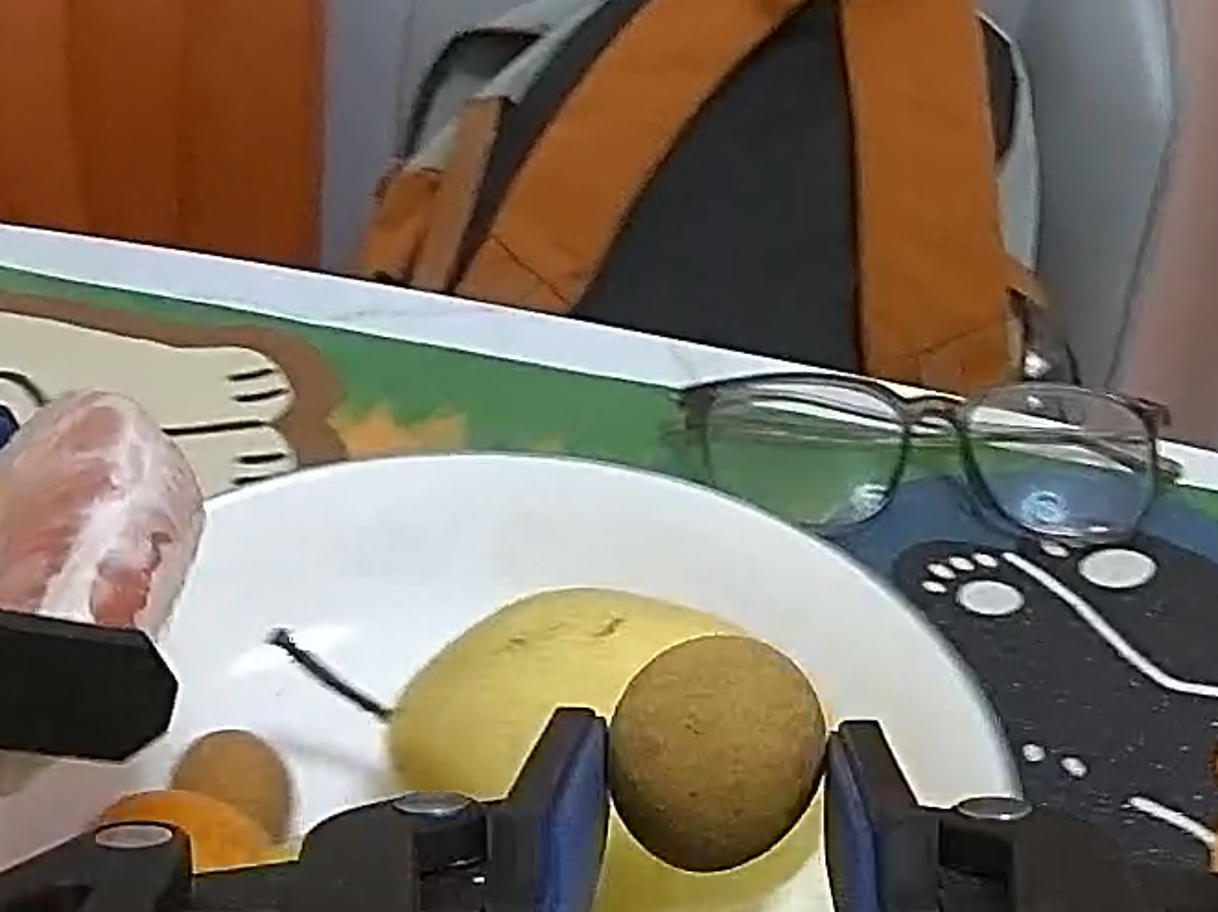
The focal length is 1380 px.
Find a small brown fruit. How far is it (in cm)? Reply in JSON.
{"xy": [721, 732], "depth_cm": 14.0}
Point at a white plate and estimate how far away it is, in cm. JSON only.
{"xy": [363, 559], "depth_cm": 29.7}
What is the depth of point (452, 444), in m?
0.39
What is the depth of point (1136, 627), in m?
0.33
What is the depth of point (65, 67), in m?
1.00
